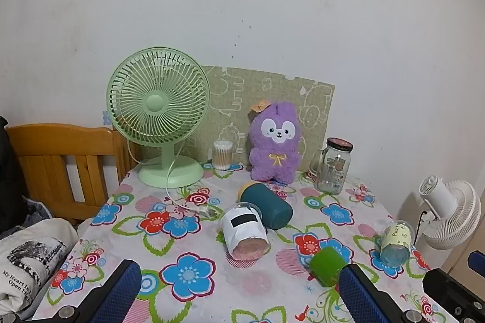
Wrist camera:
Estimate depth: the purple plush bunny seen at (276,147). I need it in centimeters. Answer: roughly 59.1 cm
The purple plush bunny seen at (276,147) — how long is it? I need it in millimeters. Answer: roughly 217 mm
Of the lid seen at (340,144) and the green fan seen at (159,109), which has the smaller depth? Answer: the green fan
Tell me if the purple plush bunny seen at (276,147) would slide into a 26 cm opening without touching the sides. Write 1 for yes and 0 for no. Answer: 1
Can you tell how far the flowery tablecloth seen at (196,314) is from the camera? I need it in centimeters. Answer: roughly 28.1 cm
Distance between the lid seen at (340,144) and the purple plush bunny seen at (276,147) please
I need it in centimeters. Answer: roughly 16.3 cm
